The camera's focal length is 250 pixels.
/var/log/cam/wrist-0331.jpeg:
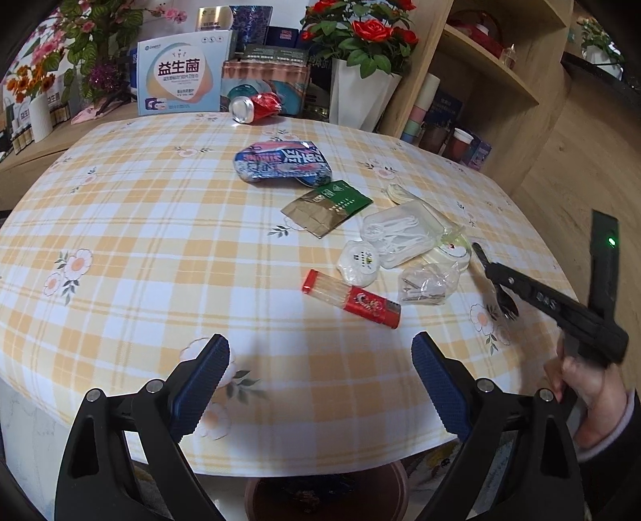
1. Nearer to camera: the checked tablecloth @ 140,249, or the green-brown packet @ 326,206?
the checked tablecloth
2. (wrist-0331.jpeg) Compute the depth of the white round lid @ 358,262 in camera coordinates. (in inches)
8 in
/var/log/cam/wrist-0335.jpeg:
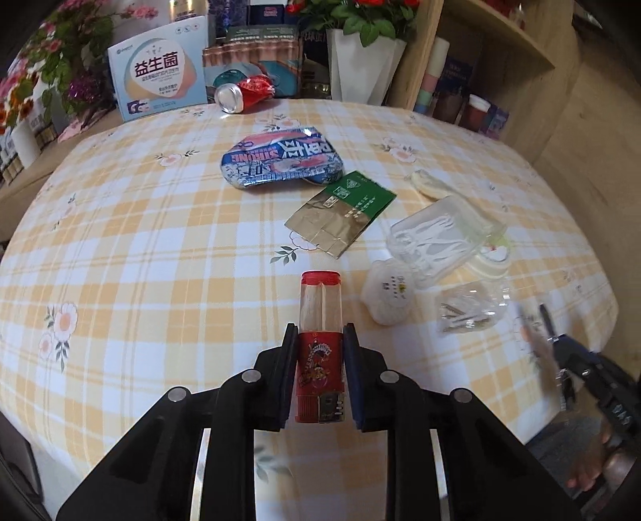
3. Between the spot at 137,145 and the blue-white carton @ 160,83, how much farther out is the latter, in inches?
3 in
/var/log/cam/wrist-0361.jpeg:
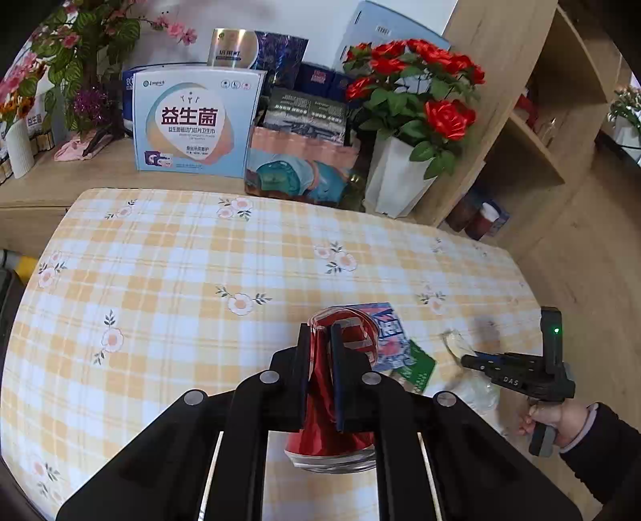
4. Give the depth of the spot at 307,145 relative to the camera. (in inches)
15 in
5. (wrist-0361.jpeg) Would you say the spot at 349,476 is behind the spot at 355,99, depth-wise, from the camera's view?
no
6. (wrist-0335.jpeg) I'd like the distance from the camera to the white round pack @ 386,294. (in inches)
6 in
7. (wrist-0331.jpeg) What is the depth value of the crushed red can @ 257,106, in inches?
15 in
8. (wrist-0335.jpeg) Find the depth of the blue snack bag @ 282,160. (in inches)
9 in
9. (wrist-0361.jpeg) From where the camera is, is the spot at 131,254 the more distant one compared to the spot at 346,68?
no
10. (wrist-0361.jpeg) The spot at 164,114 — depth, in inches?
14 in
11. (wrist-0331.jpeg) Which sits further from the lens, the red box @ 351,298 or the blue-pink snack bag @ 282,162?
the blue-pink snack bag
